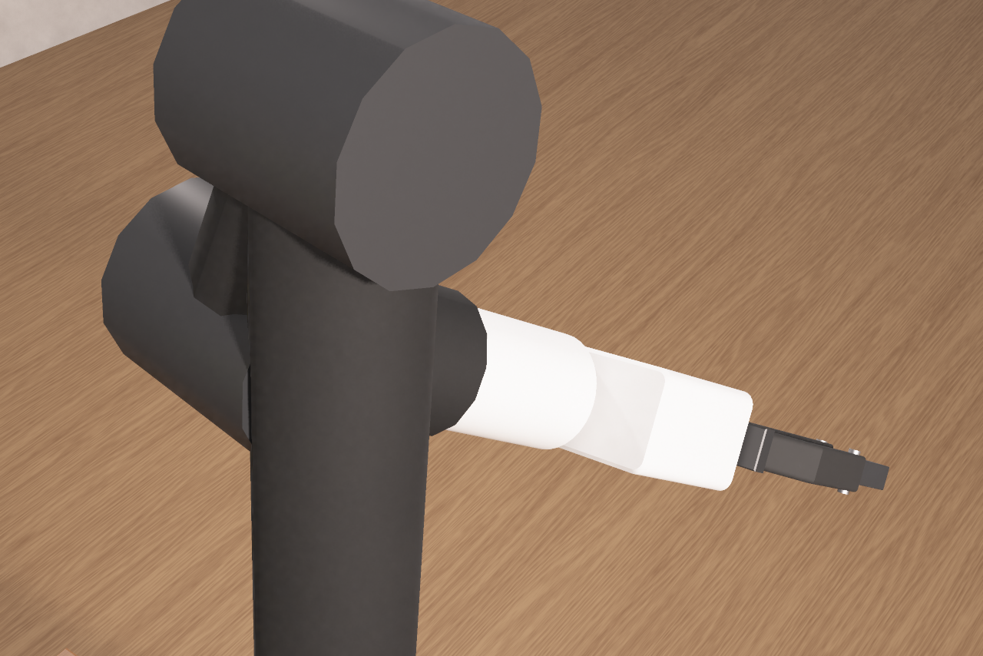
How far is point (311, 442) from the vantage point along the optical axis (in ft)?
1.151

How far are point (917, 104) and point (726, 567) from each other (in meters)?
1.328

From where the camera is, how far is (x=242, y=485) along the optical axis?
2.052 metres

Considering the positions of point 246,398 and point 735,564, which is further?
point 735,564

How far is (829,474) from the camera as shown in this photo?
507 millimetres

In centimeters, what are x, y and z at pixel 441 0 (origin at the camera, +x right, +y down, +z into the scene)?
(-12.1, -78.5, 332.6)

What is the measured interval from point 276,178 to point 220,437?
1.883 metres

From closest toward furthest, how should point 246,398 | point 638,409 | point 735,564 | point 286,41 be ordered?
point 286,41, point 246,398, point 638,409, point 735,564

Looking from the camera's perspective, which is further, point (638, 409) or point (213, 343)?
point (638, 409)

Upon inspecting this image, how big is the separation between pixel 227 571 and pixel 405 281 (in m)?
1.675

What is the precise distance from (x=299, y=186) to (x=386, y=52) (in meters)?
0.035

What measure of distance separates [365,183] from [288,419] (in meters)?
0.080

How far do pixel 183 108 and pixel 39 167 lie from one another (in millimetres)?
2647

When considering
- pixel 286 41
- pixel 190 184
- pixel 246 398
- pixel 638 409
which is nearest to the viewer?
pixel 286 41

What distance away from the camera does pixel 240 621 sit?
72.76 inches

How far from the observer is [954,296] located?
230.5cm

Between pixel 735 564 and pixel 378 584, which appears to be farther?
pixel 735 564

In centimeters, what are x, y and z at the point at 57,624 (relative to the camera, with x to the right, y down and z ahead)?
(-58.2, 39.8, 186.4)

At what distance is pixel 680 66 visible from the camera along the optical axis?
2.993 meters

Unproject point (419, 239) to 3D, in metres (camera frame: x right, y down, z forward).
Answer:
(-0.016, -0.020, 0.316)

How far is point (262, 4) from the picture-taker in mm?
314

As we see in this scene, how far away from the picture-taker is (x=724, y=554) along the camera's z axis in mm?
1890

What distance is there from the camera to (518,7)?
327.1 centimetres
